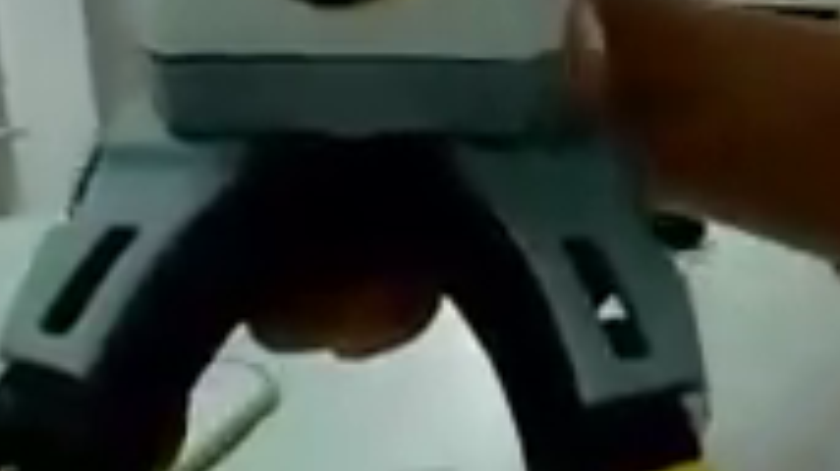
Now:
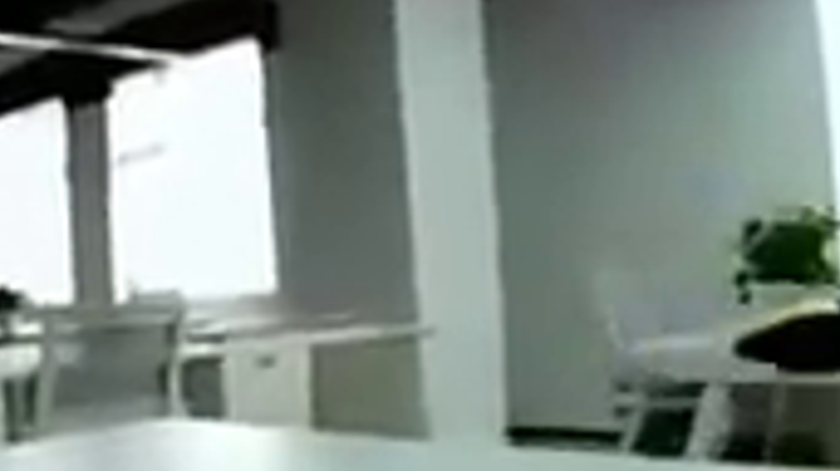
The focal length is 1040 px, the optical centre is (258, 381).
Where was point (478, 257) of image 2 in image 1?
[68, 54]
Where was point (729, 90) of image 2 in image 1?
out of view
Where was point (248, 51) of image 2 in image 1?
out of view
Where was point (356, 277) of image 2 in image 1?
out of view
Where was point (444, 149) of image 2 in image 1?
out of view
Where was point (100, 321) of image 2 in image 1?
out of view
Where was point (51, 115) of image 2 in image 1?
out of view
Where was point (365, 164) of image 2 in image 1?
out of view
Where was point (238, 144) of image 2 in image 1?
out of view
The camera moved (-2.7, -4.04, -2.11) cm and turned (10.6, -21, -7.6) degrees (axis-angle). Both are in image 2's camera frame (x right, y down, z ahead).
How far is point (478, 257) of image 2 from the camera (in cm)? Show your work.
Same point in image 1: (68, 54)
Lens distortion: too large to triangulate
Depth by eye ≈ 480.7 cm
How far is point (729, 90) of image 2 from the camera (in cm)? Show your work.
Same point in image 1: out of view, so can't triangulate
Depth by eye ≈ 459.7 cm
